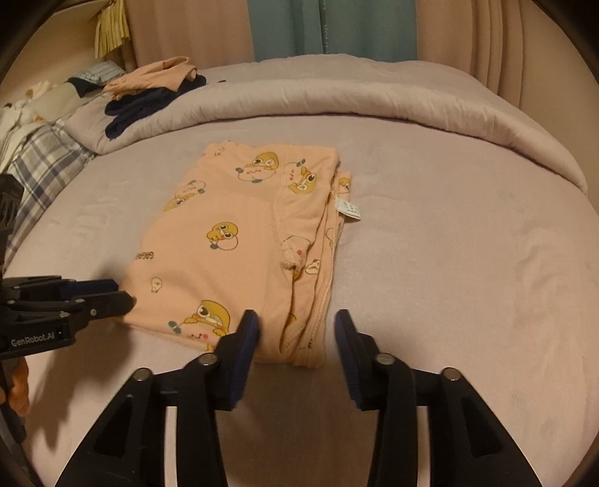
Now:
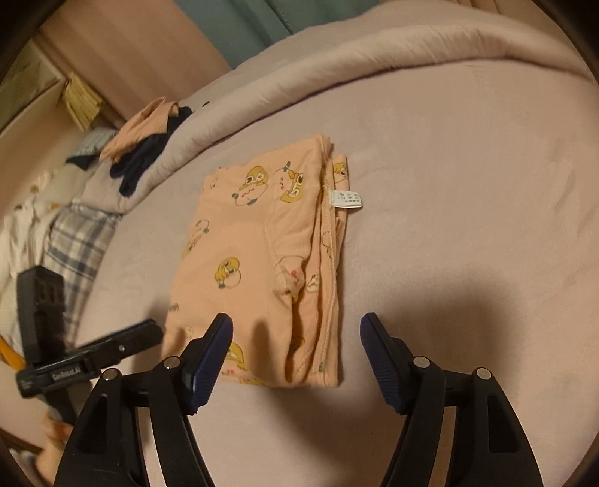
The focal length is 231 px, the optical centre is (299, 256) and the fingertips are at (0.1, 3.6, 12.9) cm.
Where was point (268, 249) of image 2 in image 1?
[275, 225]
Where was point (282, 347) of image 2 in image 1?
[279, 318]
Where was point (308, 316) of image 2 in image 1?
[304, 295]
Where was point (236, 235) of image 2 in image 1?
[238, 205]
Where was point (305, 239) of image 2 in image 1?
[314, 227]
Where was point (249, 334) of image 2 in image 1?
[239, 300]
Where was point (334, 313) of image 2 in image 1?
[327, 299]
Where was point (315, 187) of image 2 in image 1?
[327, 189]
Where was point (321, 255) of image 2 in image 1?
[324, 245]
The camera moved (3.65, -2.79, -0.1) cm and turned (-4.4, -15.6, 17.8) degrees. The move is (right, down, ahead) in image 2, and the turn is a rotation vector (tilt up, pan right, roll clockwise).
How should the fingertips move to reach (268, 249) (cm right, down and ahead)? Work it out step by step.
Same point in image 1: (275, 225)
Lens distortion: small
With the camera's turn undone = (275, 225) rotated by (4.4, 15.6, -17.8) degrees = (326, 206)
Shift in x = 326 - 268 = 58 px
Pixels from centre = 326 - 299 = 27 px
Depth = (focal length · move right - pixels from centre · move ahead) / shift = (231 · 3.65 - 27 · (-0.1)) / 58 = (843.15 - (-2.7)) / 58 = 845.85 / 58 = 14.6 cm
Right of the camera = (x - centre x) · depth / focal length = (268 - 299) · 14.6 / 231 = -2.0 cm
Down from the camera = (y - centre y) · depth / focal length = (249 - 256) · 14.6 / 231 = -0.4 cm
Offset = (right, down, depth) - fingertips = (-2.0, -0.4, 14.6) - (0.1, 3.6, 12.9) = (-2.1, -4.0, 1.7) cm
Would closing now pinch that exact spot? no
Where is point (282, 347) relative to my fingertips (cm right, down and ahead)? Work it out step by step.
Same point in image 1: (279, 318)
Lens distortion: small
With the camera's turn undone = (279, 318) rotated by (4.4, 15.6, -17.8) degrees = (359, 294)
Shift in x = 359 - 282 = 77 px
Pixels from centre = 359 - 299 = 60 px
Depth = (focal length · move right - pixels from centre · move ahead) / shift = (231 · 3.65 - 60 · (-0.1)) / 77 = (843.15 - (-6)) / 77 = 849.15 / 77 = 11.0 cm
Right of the camera ≈ -0.8 cm
Down from the camera ≈ 4.6 cm
Offset = (right, down, depth) - fingertips = (-0.8, 4.6, 11.0) - (0.1, 3.6, 12.9) = (-0.9, 1.0, -1.9) cm
Would closing now pinch that exact spot? yes
